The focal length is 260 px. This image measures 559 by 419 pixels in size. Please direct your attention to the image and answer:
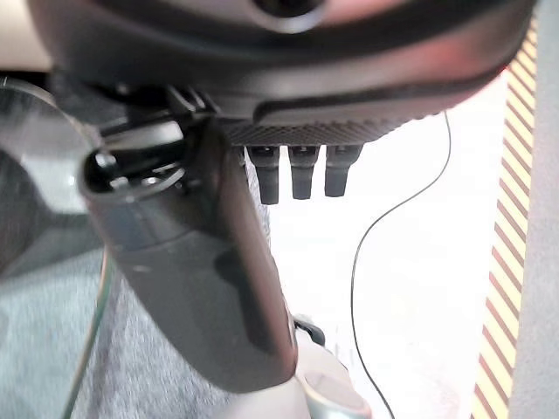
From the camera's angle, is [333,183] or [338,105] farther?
[333,183]

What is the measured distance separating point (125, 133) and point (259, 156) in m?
0.080

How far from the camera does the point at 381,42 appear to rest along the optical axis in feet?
0.142

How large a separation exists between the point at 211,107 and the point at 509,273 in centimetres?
95.3

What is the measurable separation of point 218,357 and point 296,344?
0.122 feet

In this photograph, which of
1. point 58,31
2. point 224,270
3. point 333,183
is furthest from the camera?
point 333,183

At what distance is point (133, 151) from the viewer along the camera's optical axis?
0.056 m

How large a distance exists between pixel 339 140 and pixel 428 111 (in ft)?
0.093

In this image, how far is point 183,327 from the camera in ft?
0.233

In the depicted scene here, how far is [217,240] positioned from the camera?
2.40 inches

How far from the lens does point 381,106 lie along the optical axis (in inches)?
2.09

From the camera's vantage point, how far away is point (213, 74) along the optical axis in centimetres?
4.7

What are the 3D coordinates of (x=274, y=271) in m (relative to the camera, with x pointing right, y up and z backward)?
(-0.001, -0.019, -0.091)

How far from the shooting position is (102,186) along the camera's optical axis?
5.5 centimetres

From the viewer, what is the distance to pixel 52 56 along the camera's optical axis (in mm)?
46

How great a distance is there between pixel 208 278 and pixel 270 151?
81 millimetres

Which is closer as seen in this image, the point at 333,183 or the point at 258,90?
the point at 258,90

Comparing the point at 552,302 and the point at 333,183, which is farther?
the point at 552,302

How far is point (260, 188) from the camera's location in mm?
155

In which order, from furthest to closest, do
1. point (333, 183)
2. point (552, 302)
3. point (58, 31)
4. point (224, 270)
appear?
1. point (552, 302)
2. point (333, 183)
3. point (224, 270)
4. point (58, 31)

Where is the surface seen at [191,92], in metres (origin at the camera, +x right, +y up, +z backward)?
(-0.017, 0.024, -0.051)

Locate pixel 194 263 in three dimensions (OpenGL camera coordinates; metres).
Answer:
(-0.019, -0.010, -0.060)

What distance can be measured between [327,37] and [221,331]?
0.072 metres
